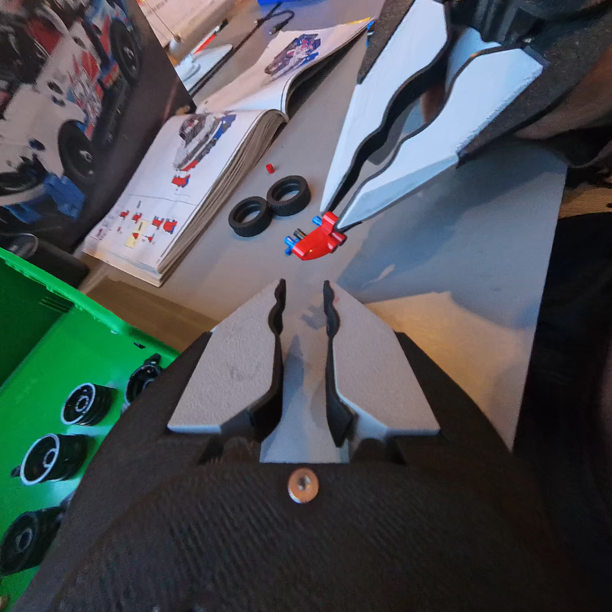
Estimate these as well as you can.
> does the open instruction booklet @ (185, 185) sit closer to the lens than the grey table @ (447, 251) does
no
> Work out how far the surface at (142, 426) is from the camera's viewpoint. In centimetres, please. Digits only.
6.4
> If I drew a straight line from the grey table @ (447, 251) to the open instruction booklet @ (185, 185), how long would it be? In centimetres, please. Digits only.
28.7
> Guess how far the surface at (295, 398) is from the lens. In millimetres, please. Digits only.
165
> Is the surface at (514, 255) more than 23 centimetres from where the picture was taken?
no
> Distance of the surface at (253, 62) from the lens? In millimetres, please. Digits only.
486
